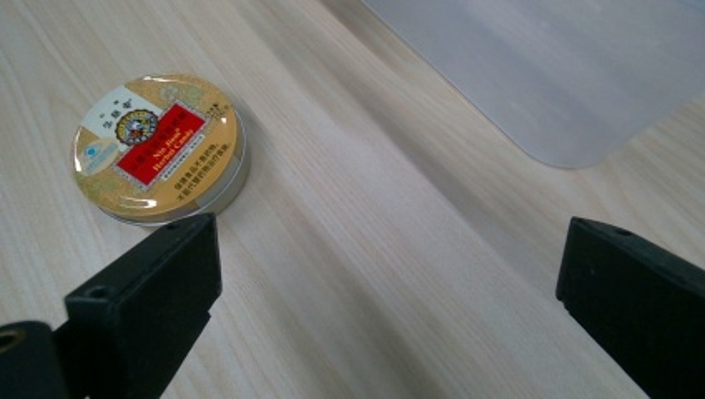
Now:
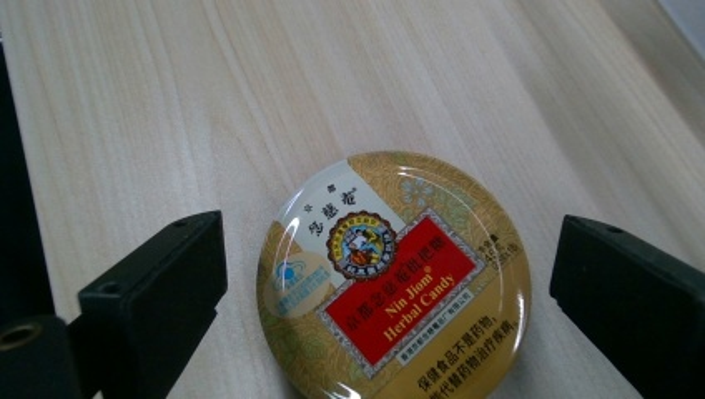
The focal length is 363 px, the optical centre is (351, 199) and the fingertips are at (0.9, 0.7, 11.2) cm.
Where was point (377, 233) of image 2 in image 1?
[146, 119]
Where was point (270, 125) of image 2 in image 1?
[92, 93]
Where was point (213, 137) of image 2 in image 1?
[51, 108]
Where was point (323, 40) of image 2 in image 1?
[125, 37]
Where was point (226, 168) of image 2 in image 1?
[63, 125]
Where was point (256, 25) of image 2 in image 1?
[76, 36]
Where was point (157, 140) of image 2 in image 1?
[8, 119]
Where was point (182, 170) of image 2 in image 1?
[28, 132]
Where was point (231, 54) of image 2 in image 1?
[60, 56]
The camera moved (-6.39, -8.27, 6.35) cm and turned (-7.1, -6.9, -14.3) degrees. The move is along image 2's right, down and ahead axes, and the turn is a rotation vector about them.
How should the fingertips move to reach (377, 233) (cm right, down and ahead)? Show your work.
Same point in image 1: (146, 119)
Lens distortion: small
Without the rotation = (146, 119) rotated by (7.1, 6.9, 14.3) degrees = (223, 34)
Shift in y = 34 − 233 = -199 px
Pixels from centre = 34 − 199 = -165 px
Depth = (focal length × move down − pixels from centre × move ahead) ÷ shift = (363 × (-8.27) − (-165) × 6.35) ÷ (-199) = (-3002.01 − (-1047.75)) ÷ (-199) = -1954.26 ÷ (-199) = 9.8 cm
Right of the camera = (x − centre x) × depth ÷ focal length = (377 − 351) × 9.8 ÷ 363 = 0.7 cm
Down from the camera = (y − centre y) × depth ÷ focal length = (233 − 199) × 9.8 ÷ 363 = 0.9 cm
Offset = (right, down, depth) − fingertips = (0.7, 0.9, 9.8) − (0.9, 0.7, 11.2) = (-0.2, 0.2, -1.4) cm
Would the fingertips close on that exact spot? yes
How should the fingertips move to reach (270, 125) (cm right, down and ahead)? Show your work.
Same point in image 1: (92, 93)
Lens distortion: small
Without the rotation = (92, 93) rotated by (7.1, 6.9, 14.3) degrees = (179, -4)
Shift in y = -4 − 125 = -129 px
Pixels from centre = -4 − 199 = -203 px
Depth = (focal length × move down − pixels from centre × move ahead) ÷ shift = (363 × (-8.27) − (-203) × 6.35) ÷ (-129) = (-3002.01 − (-1289.05)) ÷ (-129) = -1712.96 ÷ (-129) = 13.3 cm
Right of the camera = (x − centre x) × depth ÷ focal length = (270 − 351) × 13.3 ÷ 363 = -3.0 cm
Down from the camera = (y − centre y) × depth ÷ focal length = (125 − 199) × 13.3 ÷ 363 = -2.7 cm
Offset = (right, down, depth) − fingertips = (-3.0, -2.7, 13.3) − (0.9, 0.7, 11.2) = (-3.9, -3.4, 2.1) cm
Would the fingertips close on that exact spot? no
